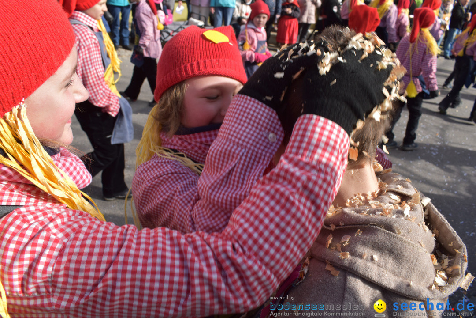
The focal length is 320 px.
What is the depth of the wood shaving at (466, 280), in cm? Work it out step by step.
Opposite edges: (471, 274), (462, 288)
Physical size ≈ 6.5 cm
Size in pixels = sqrt((471 - 462)^2 + (288 - 274)^2) = 17 px
Distance = focal length * physical size / size in pixels = 320 * 6.5 / 17 = 122.4 cm
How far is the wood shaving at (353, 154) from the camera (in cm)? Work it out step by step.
Opposite edges: (352, 147), (353, 160)
Physical size ≈ 4.2 cm
Size in pixels = sqrt((353 - 352)^2 + (160 - 147)^2) = 13 px
Distance = focal length * physical size / size in pixels = 320 * 4.2 / 13 = 103.4 cm
